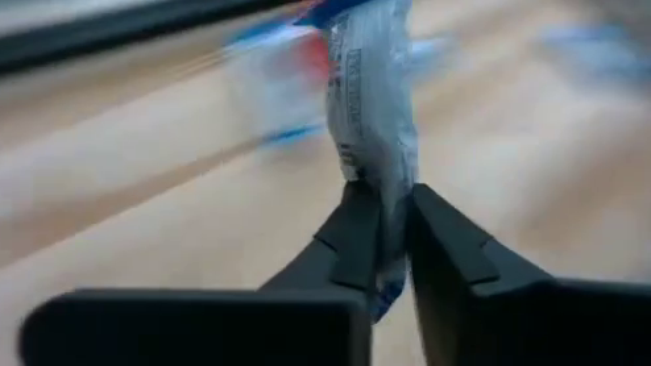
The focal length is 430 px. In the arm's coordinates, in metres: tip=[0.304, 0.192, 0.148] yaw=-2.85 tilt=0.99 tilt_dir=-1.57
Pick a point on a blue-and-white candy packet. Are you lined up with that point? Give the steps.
Blue-and-white candy packet: pixel (369, 77)
Going straight down, the gripper lands at: (256, 314)
Offset right in the picture ≈ -0.016 m (measured in the arm's xy plane; from this camera angle, the point appears right of the landing spot)
Offset up in the picture ≈ 0.022 m
Picture right, in the arm's axes = (cos(yaw), sin(yaw)) = (cos(-2.85), sin(-2.85)) = (-0.958, -0.287)
Picture up, in the arm's axes = (-sin(yaw), cos(yaw)) = (0.287, -0.958)
Move = offset right × picture right + offset up × picture up = -0.016 × (-0.958, -0.287) + 0.022 × (0.287, -0.958) = (0.022, -0.016) m
New position = tip + move = (0.304, 0.192) + (0.022, -0.016) = (0.326, 0.176) m
Length of the move = √(0.022² + (-0.016)²) = 0.027 m
Lined up (within 0.02 m)? 0.027 ≥ 0.02, so no
